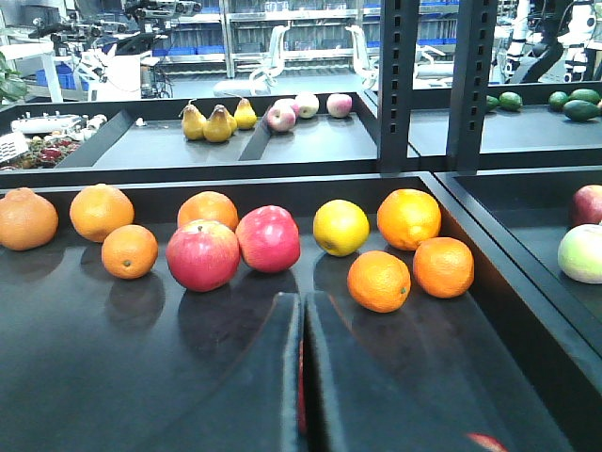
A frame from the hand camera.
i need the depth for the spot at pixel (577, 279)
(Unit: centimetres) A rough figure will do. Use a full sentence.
The depth of the spot at pixel (577, 279) is 62 centimetres.
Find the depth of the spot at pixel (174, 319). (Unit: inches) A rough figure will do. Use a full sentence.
The spot at pixel (174, 319) has a depth from the camera of 23 inches.
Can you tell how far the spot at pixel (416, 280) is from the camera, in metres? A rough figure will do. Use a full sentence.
The estimated depth of the spot at pixel (416, 280) from the camera is 0.63 metres.
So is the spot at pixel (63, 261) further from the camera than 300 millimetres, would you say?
Yes
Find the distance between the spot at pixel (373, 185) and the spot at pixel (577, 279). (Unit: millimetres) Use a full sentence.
The actual distance between the spot at pixel (373, 185) and the spot at pixel (577, 279) is close to 336 millimetres.
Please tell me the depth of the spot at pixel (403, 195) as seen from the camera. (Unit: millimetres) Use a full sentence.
The distance from the camera to the spot at pixel (403, 195) is 691 millimetres.
